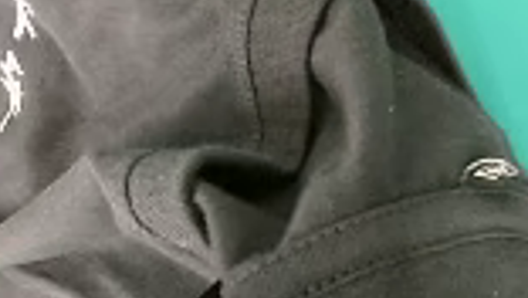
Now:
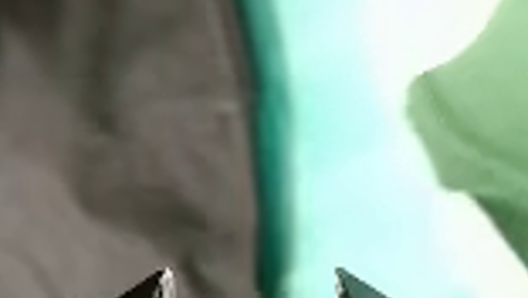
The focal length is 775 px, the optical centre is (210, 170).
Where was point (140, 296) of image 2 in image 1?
on the gripper
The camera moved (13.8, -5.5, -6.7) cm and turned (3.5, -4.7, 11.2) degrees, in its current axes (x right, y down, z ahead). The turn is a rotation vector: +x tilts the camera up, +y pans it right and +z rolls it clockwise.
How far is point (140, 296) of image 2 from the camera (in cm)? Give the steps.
Same point in image 1: it moves with the camera, so can't triangulate
Estimated depth ≈ 14.9 cm
